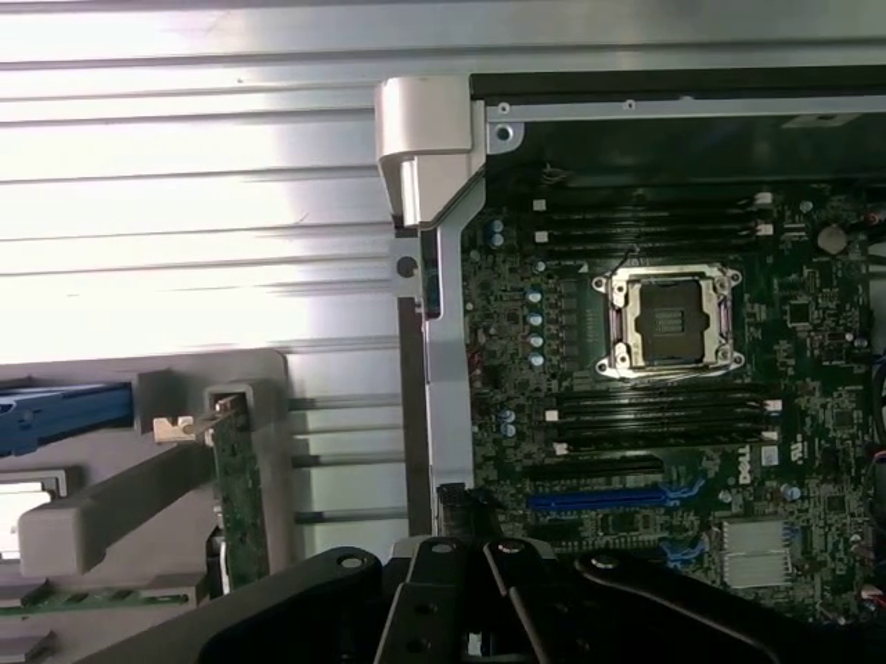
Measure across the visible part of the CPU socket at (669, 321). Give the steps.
Actual size ≈ 8.3 cm
Opposite edges: (609, 324), (731, 319)
Size in the image = √((731 - 609)² + (324 - 319)²) = 122 px
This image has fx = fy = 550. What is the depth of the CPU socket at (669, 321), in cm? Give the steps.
Depth = focal length × actual size / size in the image = 550 × 8.3 / 122 = 37.4 cm
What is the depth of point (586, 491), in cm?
36.4
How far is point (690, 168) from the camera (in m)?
0.324
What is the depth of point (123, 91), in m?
0.371
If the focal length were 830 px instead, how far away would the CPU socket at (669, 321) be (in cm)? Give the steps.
Depth = focal length × actual size / size in the image = 830 × 8.3 / 122 = 56.5 cm
